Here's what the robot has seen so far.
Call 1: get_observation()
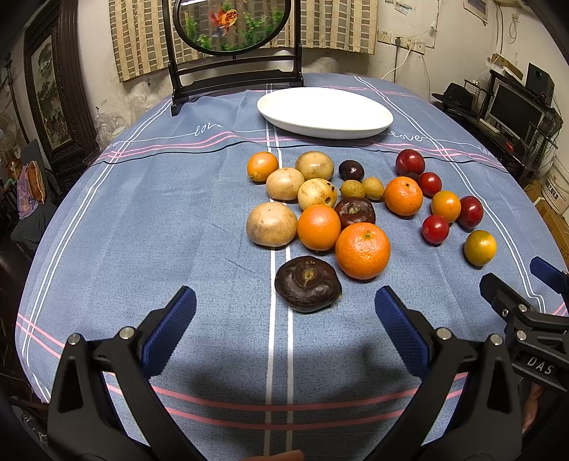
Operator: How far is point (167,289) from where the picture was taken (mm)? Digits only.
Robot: 165
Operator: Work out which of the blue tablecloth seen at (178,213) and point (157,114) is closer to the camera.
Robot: blue tablecloth seen at (178,213)
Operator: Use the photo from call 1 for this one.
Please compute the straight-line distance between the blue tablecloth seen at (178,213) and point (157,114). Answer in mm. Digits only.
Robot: 413
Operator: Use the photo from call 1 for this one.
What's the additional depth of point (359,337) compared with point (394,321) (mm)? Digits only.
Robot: 54
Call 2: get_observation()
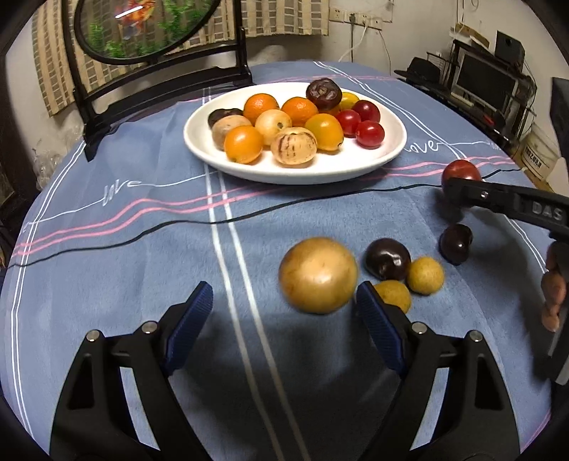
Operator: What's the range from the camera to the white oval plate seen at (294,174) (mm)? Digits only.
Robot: 148
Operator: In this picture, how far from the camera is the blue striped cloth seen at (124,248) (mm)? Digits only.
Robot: 150
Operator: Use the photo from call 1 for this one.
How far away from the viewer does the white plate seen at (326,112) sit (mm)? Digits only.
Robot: 396
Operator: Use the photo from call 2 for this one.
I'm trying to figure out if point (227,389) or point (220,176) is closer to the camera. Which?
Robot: point (227,389)
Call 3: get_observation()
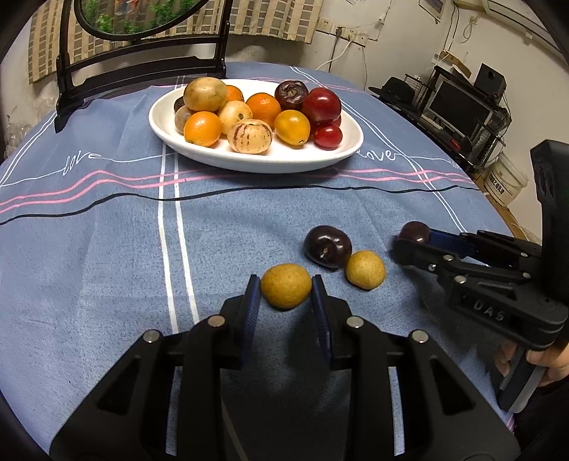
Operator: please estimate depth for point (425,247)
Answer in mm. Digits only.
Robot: 133
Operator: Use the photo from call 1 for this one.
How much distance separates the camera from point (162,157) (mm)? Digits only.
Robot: 303
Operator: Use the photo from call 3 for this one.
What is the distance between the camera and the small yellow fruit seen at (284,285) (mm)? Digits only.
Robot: 110
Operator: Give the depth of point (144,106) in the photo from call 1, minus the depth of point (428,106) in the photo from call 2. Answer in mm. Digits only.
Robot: 697
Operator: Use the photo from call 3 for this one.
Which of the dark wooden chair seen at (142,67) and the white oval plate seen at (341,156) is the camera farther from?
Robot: dark wooden chair
